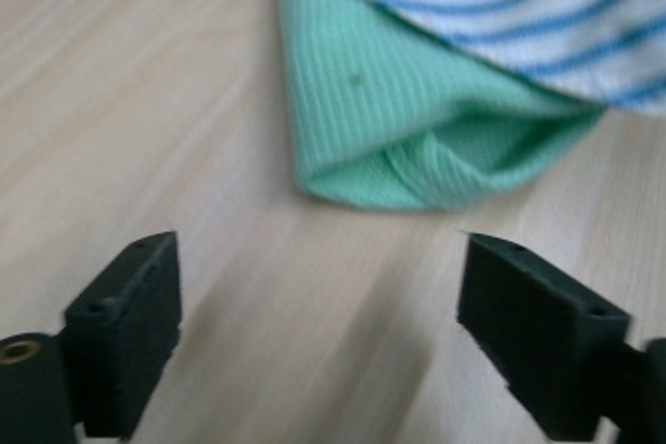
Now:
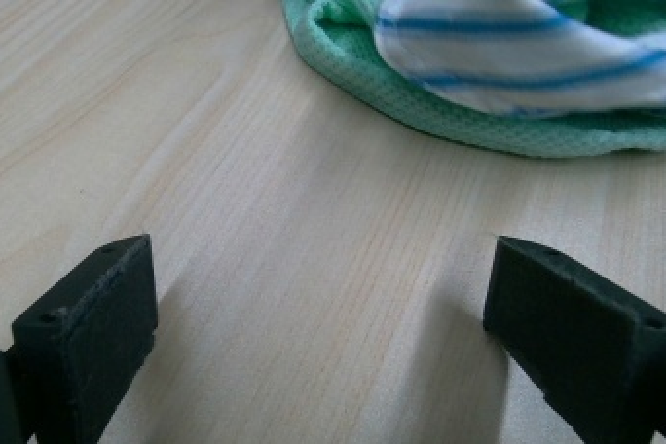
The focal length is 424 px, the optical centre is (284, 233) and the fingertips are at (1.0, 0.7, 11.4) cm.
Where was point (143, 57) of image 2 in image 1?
[162, 53]
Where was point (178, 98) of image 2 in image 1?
[195, 101]
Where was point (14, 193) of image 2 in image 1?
[40, 187]
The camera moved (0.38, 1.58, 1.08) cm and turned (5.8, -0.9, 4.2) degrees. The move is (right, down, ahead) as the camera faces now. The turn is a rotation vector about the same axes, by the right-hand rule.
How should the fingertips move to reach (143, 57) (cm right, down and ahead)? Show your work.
Match in image 1: (162, 53)
Lens distortion: small
Without the rotation = (162, 53) rotated by (-5.8, 0.9, -4.2) degrees = (163, 111)
Disparity in y = 111 − 57 = 54 px
Pixels from centre = 111 − 233 = -122 px
Depth = (focal length × move down − pixels from centre × move ahead) / disparity = (424 × 1.58 − (-122) × 1.08) / 54 = (669.92 − (-131.76)) / 54 = 801.68 / 54 = 14.8 cm
Right of the camera = (x − centre x) × depth / focal length = (143 − 284) × 14.8 / 424 = -4.9 cm
Down from the camera = (y − centre y) × depth / focal length = (57 − 233) × 14.8 / 424 = -6.1 cm
From the fingertips = (right, down, depth) − fingertips = (-4.9, -6.1, 14.8) − (1.0, 0.7, 11.4) = (-5.9, -6.8, 3.4) cm
Between the fingers? no
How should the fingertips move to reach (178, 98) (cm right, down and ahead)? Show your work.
Match in image 1: (195, 101)
Lens distortion: small
Without the rotation = (195, 101) rotated by (-5.8, 0.9, -4.2) degrees = (196, 153)
Disparity in y = 153 − 98 = 55 px
Pixels from centre = 153 − 233 = -80 px
Depth = (focal length × move down − pixels from centre × move ahead) / disparity = (424 × 1.58 − (-80) × 1.08) / 55 = (669.92 − (-86.4)) / 55 = 756.32 / 55 = 13.8 cm
Right of the camera = (x − centre x) × depth / focal length = (178 − 284) × 13.8 / 424 = -3.5 cm
Down from the camera = (y − centre y) × depth / focal length = (98 − 233) × 13.8 / 424 = -4.4 cm
From the fingertips = (right, down, depth) − fingertips = (-3.5, -4.4, 13.8) − (1.0, 0.7, 11.4) = (-4.5, -5.1, 2.4) cm
Between the fingers? no
